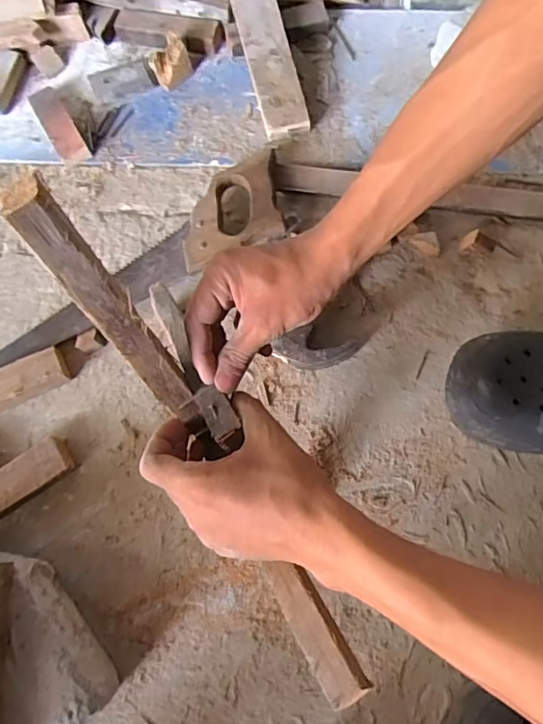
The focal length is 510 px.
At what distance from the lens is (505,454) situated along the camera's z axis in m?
0.493

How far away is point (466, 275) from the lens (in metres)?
0.563

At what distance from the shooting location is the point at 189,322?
36.0 cm

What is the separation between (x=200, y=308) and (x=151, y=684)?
368 mm

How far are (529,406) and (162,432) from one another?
32.2 cm

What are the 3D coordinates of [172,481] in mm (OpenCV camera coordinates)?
(-60, 75, 313)

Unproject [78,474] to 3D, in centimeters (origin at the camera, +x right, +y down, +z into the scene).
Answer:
(-19.7, 12.0, 53.9)

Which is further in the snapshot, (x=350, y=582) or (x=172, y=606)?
(x=172, y=606)

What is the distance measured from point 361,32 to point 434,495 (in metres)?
0.568

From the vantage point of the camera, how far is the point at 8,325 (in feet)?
1.938

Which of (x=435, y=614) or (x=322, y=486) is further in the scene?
(x=322, y=486)

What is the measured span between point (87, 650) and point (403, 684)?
0.954 ft

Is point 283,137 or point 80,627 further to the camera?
point 283,137

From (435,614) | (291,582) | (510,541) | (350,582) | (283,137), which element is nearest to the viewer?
(435,614)

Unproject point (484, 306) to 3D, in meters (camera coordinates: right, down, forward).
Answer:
(0.237, -0.058, 0.548)

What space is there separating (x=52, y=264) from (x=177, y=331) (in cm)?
15.3

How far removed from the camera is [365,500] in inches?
19.55

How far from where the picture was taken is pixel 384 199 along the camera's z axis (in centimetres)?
32.3

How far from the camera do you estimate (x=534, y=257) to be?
1.823 feet

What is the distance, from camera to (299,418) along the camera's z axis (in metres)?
0.530

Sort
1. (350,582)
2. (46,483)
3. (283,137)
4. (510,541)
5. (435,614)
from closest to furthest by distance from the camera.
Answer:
(435,614), (350,582), (510,541), (46,483), (283,137)

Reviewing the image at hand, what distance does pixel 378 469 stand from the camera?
506mm

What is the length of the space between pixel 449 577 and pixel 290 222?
1.363ft
